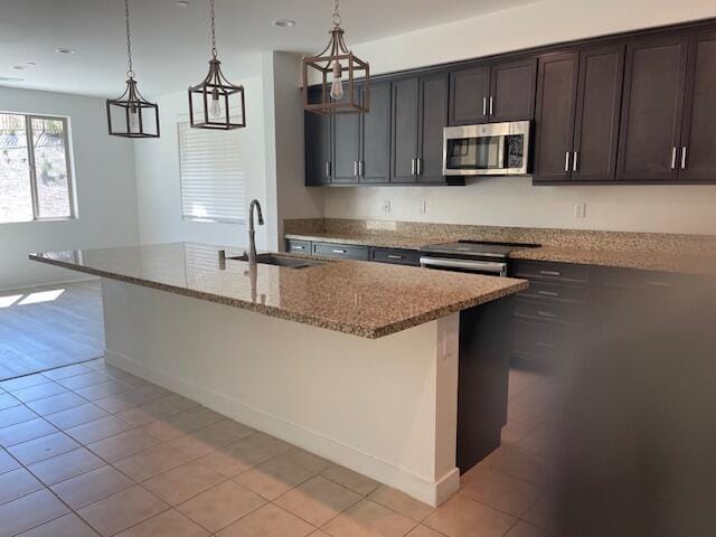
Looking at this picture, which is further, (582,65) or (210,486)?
(582,65)

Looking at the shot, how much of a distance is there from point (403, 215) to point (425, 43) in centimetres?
155

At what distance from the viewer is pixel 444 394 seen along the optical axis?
224 centimetres

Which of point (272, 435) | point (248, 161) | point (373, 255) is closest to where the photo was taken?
point (272, 435)

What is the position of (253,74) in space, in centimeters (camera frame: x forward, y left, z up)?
(608, 120, 223)

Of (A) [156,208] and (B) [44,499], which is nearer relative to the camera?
(B) [44,499]

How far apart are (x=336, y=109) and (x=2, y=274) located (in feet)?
21.1

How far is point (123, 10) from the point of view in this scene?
3848mm

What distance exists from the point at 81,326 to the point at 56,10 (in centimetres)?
287

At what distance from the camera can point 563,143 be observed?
374 centimetres

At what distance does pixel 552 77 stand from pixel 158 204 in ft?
19.7

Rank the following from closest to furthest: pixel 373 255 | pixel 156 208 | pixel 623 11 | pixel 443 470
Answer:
pixel 443 470
pixel 623 11
pixel 373 255
pixel 156 208

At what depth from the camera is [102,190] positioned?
7.79 m

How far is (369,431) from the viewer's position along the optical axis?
2.45 metres

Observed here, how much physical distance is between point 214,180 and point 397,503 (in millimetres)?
5512

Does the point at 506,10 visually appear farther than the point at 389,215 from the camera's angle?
No

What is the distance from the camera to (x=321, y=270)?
2865 millimetres

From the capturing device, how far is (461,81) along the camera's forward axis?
4.22 meters

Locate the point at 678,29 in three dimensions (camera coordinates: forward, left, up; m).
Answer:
(3.23, -1.96, 1.46)

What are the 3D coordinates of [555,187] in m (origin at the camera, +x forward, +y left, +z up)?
(4.11, -1.53, 0.63)

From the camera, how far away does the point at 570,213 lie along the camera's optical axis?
13.3 ft

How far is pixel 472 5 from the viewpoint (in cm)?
382

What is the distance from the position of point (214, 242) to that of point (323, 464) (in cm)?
497
